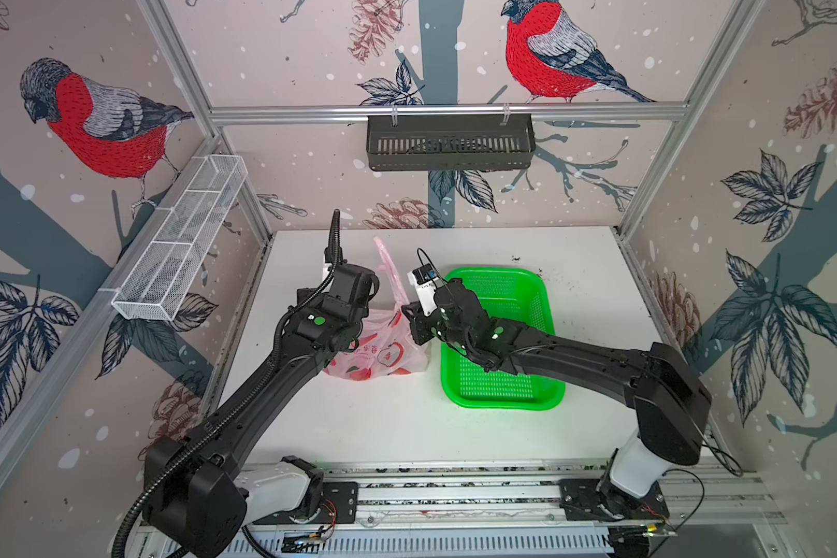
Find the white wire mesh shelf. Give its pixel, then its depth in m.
(179, 235), 0.810 m
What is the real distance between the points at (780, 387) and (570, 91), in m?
0.774
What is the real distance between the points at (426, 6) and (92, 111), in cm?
67.5
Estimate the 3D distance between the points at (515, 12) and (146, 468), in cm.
101.4
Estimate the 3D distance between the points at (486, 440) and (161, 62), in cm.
110.1
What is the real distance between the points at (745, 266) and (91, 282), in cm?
126.1
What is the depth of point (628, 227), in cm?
125.2
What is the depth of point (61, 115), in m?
0.608
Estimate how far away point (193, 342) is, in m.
0.906
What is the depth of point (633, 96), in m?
0.959
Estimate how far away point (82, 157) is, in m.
0.635
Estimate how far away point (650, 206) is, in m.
1.173
